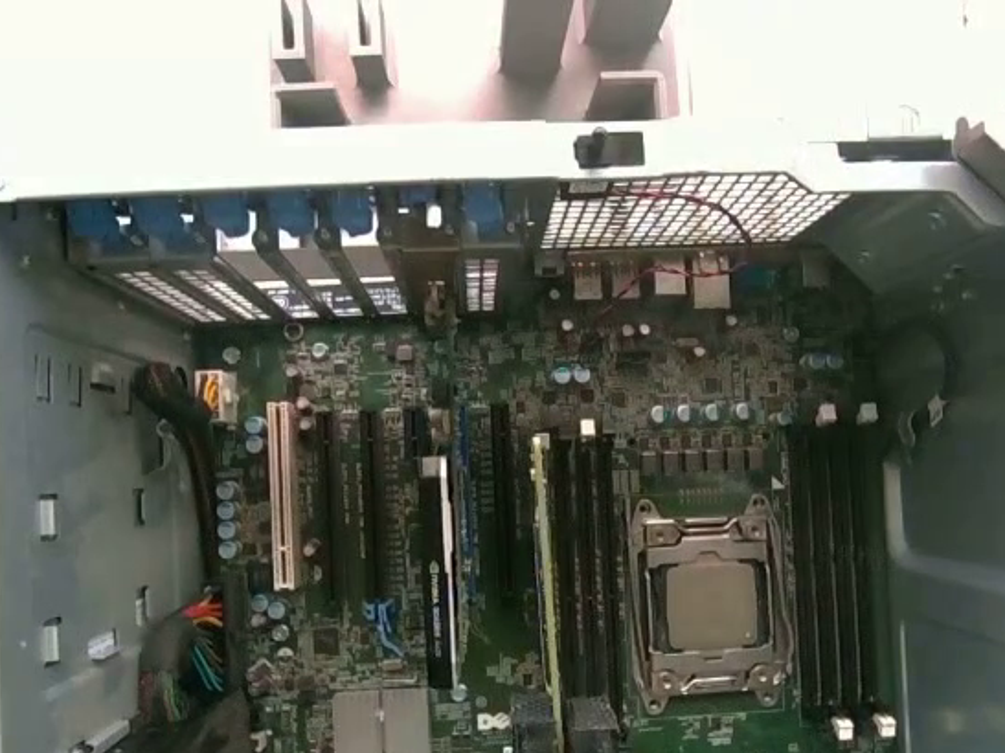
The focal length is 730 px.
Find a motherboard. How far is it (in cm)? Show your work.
Location: (493, 524)
Edge pixels: (244, 598), (879, 540)
Size in pixels = √((879 - 244)² + (598 - 540)²) = 638 px
Real size ≈ 30.7 cm
Depth = focal length · real size / size in pixels = 730 · 30.7 / 638 = 35.1 cm
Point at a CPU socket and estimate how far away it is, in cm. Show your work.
Location: (710, 616)
Edge pixels: (706, 519), (715, 693)
Size in pixels = √((715 - 706)² + (693 - 519)²) = 174 px
Real size ≈ 8.3 cm
Depth = focal length · real size / size in pixels = 730 · 8.3 / 174 = 34.8 cm
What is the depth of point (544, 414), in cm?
35.1
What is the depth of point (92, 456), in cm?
25.0
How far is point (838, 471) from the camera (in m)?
0.357
